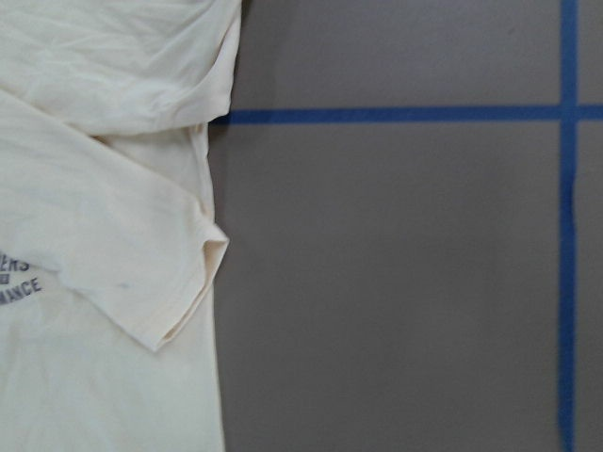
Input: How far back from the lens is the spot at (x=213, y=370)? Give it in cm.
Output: 29.2
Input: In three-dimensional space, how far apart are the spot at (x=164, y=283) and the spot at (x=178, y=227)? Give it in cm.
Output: 3.9
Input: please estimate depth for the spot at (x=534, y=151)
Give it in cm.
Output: 26.9
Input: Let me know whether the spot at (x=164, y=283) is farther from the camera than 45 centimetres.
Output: no
